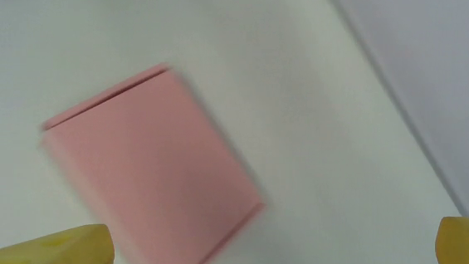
**Question:** Moving forward 200mm along where it's aimed, does the hand stay short of the pink card at x=172, y=235?
**Answer:** No.

**Question:** Left or right: which way must the jaws travel to line up with the pink card at x=172, y=235?
**Answer:** left

**Question:** How far is the pink card at x=172, y=235 from the tool's pointing line, up or down, in the wrist camera image in mm? Number only. Use signs: + is down.
**Answer:** 144

